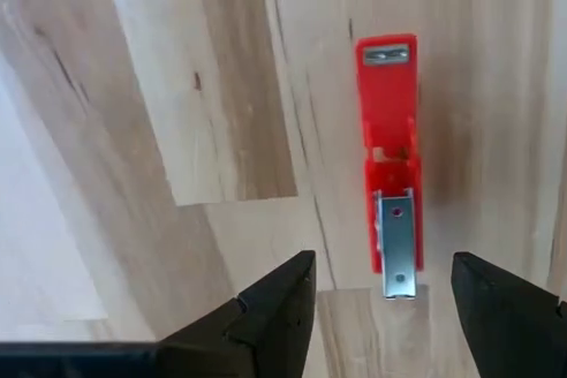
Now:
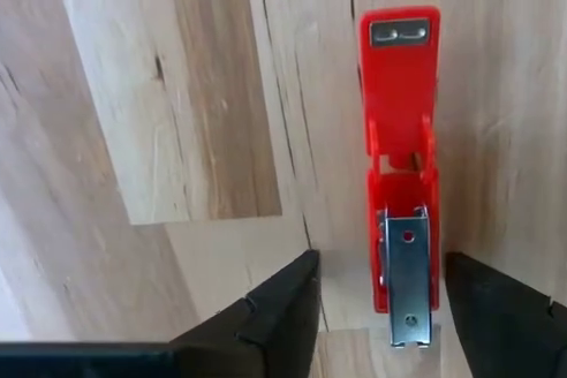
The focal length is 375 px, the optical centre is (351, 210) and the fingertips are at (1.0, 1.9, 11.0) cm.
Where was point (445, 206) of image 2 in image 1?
[429, 186]
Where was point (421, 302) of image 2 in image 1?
[408, 263]
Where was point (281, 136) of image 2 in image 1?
[295, 133]
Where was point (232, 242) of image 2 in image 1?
[257, 218]
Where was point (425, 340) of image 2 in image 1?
[411, 293]
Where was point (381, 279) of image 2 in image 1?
[377, 247]
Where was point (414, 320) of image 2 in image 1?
[402, 278]
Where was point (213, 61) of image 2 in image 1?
[241, 74]
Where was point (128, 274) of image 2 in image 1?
[175, 246]
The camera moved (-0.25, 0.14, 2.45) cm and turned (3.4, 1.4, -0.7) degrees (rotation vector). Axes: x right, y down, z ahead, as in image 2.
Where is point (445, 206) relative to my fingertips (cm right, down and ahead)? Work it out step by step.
Same point in image 1: (429, 186)
Lens distortion: small
Corrected for the turn = (429, 186) rotated by (-3.4, -1.4, 0.7) degrees = (419, 209)
Shift in x = 419 - 445 = -26 px
Pixels from centre = 419 - 351 = 68 px
Depth = (focal length · move right - pixels from centre · move ahead) / shift = (375 · (-0.25) - 68 · 2.45) / (-26) = (-93.75 - 166.6) / (-26) = -260.35 / (-26) = 10.0 cm
Right of the camera = (x - centre x) · depth / focal length = (445 - 351) · 10.0 / 375 = 2.5 cm
Down from the camera = (y - centre y) · depth / focal length = (206 - 210) · 10.0 / 375 = -0.1 cm
From the fingertips = (right, down, depth) - fingertips = (2.5, -0.1, 10.0) - (1.0, 1.9, 11.0) = (1.5, -2.0, -1.0) cm
Between the fingers? no
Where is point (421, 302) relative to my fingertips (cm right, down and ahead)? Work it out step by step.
Same point in image 1: (408, 263)
Lens distortion: small
Corrected for the turn = (408, 263) rotated by (-3.4, -1.4, 0.7) degrees = (398, 286)
Shift in x = 398 - 421 = -23 px
Pixels from centre = 398 - 351 = 47 px
Depth = (focal length · move right - pixels from centre · move ahead) / shift = (375 · (-0.25) - 47 · 2.45) / (-23) = (-93.75 - 115.15) / (-23) = -208.9 / (-23) = 9.1 cm
Right of the camera = (x - centre x) · depth / focal length = (421 - 351) · 9.1 / 375 = 1.7 cm
Down from the camera = (y - centre y) · depth / focal length = (302 - 210) · 9.1 / 375 = 2.2 cm
From the fingertips = (right, down, depth) - fingertips = (1.7, 2.2, 9.1) - (1.0, 1.9, 11.0) = (0.7, 0.3, -1.9) cm
Between the fingers? yes
